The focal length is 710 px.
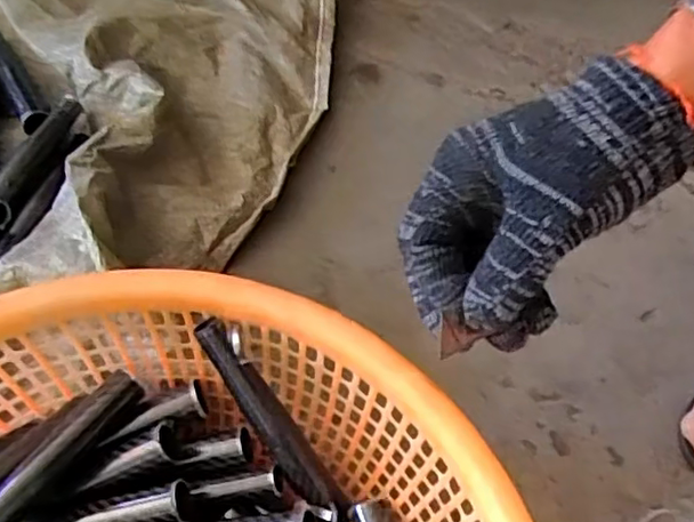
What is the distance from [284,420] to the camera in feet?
1.30

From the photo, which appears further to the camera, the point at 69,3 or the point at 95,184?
the point at 69,3

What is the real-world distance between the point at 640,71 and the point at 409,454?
217 millimetres

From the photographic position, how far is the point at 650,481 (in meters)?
0.45

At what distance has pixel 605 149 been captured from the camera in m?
0.27

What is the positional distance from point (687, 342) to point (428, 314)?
0.904 feet

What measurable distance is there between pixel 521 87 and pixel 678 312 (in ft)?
0.76

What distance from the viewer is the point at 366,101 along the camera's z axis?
0.60m

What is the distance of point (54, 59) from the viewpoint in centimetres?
58.5

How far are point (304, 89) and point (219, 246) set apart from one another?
0.16 metres

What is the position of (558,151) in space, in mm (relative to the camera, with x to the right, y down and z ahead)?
(81, -42, 276)

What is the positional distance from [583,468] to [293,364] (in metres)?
0.21

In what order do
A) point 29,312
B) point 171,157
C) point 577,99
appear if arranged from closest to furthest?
point 577,99, point 29,312, point 171,157

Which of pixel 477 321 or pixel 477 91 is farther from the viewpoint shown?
pixel 477 91

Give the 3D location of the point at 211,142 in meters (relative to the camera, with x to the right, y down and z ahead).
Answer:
(-0.109, -0.095, 0.579)

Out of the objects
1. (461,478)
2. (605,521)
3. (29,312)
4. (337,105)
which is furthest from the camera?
(337,105)

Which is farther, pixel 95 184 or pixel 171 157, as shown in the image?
pixel 171 157

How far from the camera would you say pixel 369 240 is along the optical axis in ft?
1.79

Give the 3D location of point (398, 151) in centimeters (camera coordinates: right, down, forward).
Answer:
(4.2, -8.8, 58.1)

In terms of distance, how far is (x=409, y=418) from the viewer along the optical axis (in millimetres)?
358

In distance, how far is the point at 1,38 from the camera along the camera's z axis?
2.063 feet

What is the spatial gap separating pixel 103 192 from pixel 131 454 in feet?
0.56

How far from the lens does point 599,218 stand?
0.914 feet
